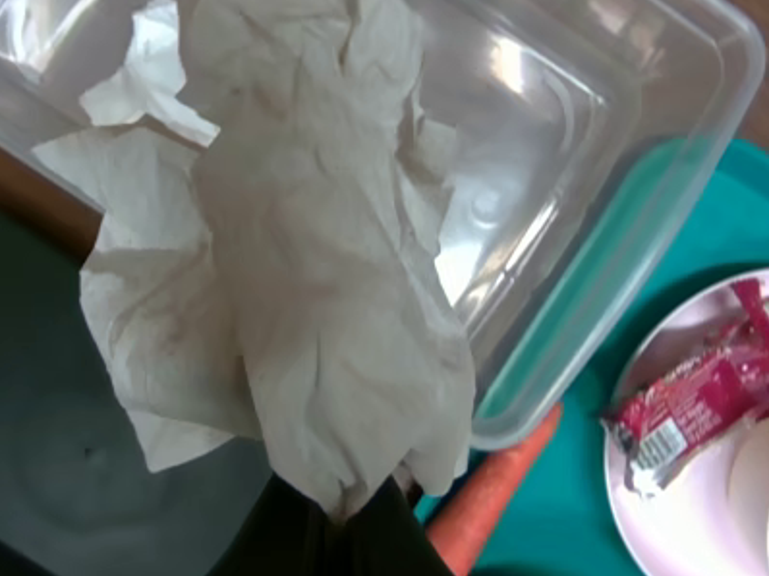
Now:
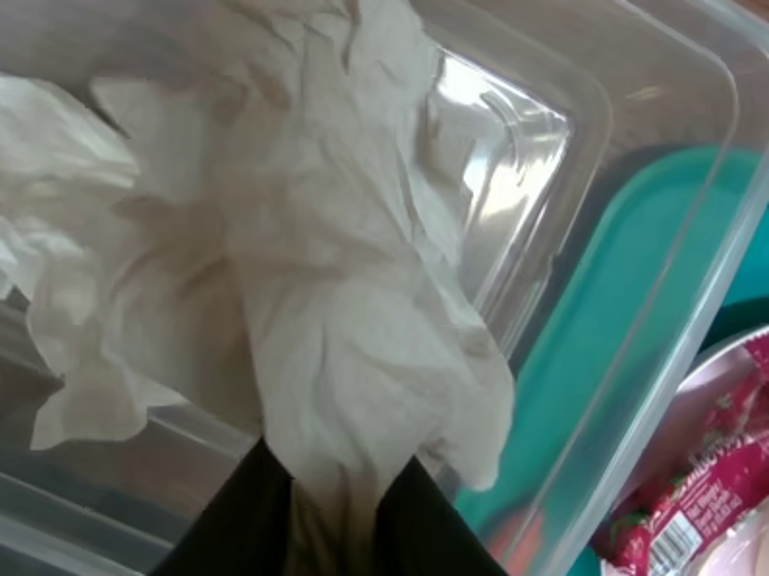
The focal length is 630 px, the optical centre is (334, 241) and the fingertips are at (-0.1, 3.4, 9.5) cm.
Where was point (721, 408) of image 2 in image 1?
[709, 338]
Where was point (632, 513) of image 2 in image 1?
[634, 387]
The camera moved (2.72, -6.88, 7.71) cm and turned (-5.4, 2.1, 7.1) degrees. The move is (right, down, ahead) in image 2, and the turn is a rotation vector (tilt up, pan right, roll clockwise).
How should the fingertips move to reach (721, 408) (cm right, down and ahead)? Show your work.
Match in image 1: (709, 338)
Lens distortion: small
With the camera's turn undone = (709, 338) rotated by (5.4, -2.1, -7.1) degrees = (681, 232)
Shift in y = 232 - 408 = -176 px
Pixels from centre = 232 - 241 = -9 px
Depth = (focal length * move down - pixels from centre * move ahead) / shift = (630 * (-6.88) - (-9) * 7.71) / (-176) = (-4334.4 - (-69.39)) / (-176) = -4265.01 / (-176) = 24.2 cm
Right of the camera: about 15.1 cm
Down from the camera: about 6.5 cm
From the fingertips = (right, down, depth) - fingertips = (15.1, 6.5, 24.2) - (-0.1, 3.4, 9.5) = (15.2, 3.1, 14.7) cm
Between the fingers? no
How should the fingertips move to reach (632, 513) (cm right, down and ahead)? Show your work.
Match in image 1: (634, 387)
Lens distortion: small
With the camera's turn undone = (634, 387) rotated by (5.4, -2.1, -7.1) degrees = (614, 288)
Shift in y = 288 - 513 = -225 px
Pixels from centre = 288 - 241 = 47 px
Depth = (focal length * move down - pixels from centre * move ahead) / shift = (630 * (-6.88) - 47 * 7.71) / (-225) = (-4334.4 - 362.37) / (-225) = -4696.77 / (-225) = 20.9 cm
Right of the camera: about 10.0 cm
Down from the camera: about 9.1 cm
From the fingertips = (right, down, depth) - fingertips = (10.0, 9.1, 20.9) - (-0.1, 3.4, 9.5) = (10.1, 5.7, 11.4) cm
Between the fingers? no
